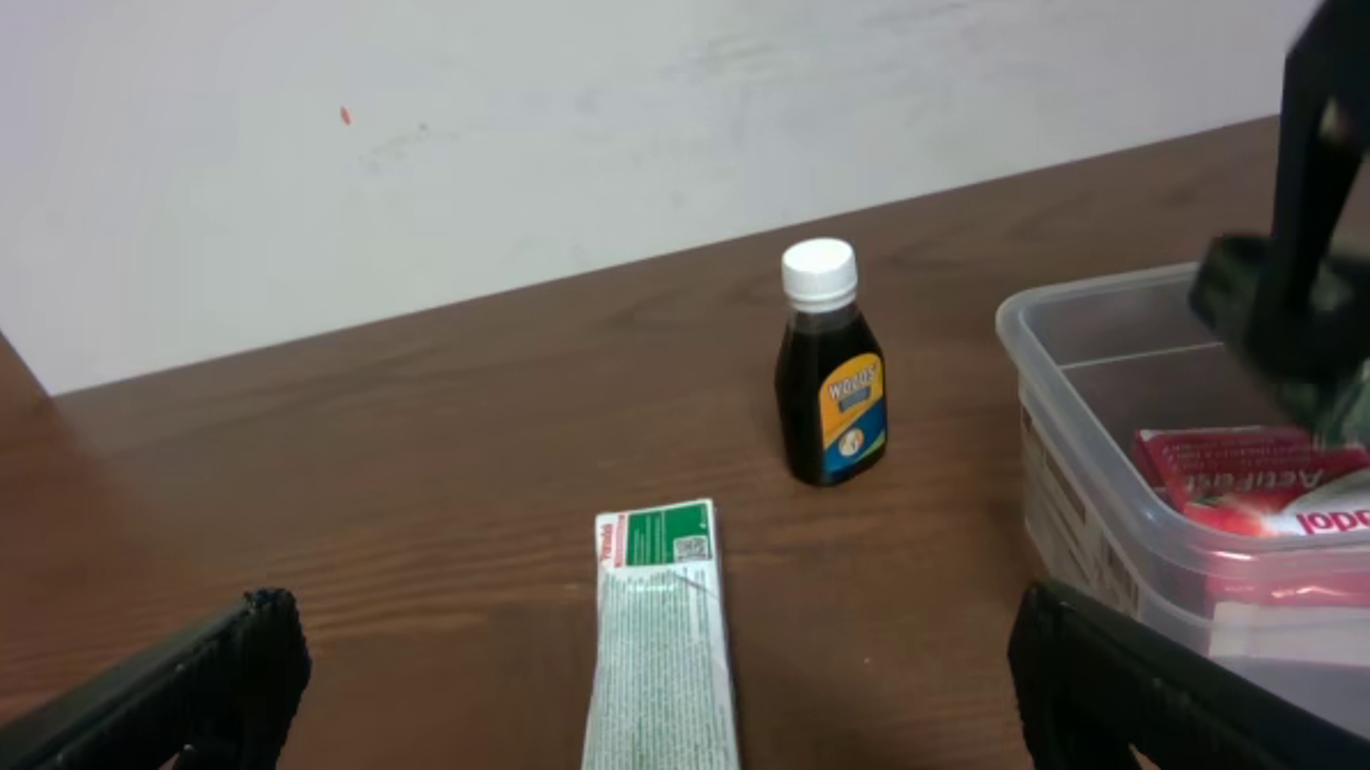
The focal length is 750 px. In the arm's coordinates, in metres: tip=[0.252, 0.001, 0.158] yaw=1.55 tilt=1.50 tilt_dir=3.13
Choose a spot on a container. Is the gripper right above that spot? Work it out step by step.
Container: at (1127, 371)
Where the gripper would land: below the picture
Gap right in the picture ≈ 0.167 m
Gap up in the picture ≈ 0.175 m
Picture right, in the arm's axes = (cos(yaw), sin(yaw)) = (cos(1.55), sin(1.55)) = (0.021, 1.000)
Picture up, in the arm's axes = (-sin(yaw), cos(yaw)) = (-1.000, 0.021)
Move = gap right × picture right + gap up × picture up = 0.167 × (0.021, 1.000) + 0.175 × (-1.000, 0.021) = (-0.171, 0.171) m
Goal = tip + move = (0.252, 0.001) + (-0.171, 0.171) = (0.081, 0.172) m
Length of the move = √((-0.171)² + 0.171²) = 0.242 m
Lined up (within 0.02 m)? 0.242 ≥ 0.02, so no
